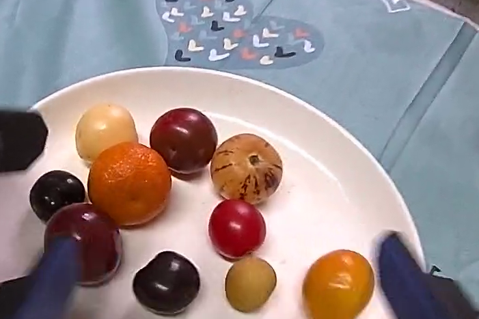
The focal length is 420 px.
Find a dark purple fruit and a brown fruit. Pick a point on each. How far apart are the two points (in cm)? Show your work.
Dark purple fruit: pixel (167, 284), depth ≈ 18.6 cm
Brown fruit: pixel (247, 167), depth ≈ 23.3 cm
Difference across the image ≈ 6.4 cm
Depth difference = 23.3 − 18.6 = 4.7 cm
Distance = √(difference across the image² + depth difference²) = √(6.4² + 4.7²) = 7.9 cm
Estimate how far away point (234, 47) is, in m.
0.374
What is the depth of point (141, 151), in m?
0.215
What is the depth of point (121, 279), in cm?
20.7
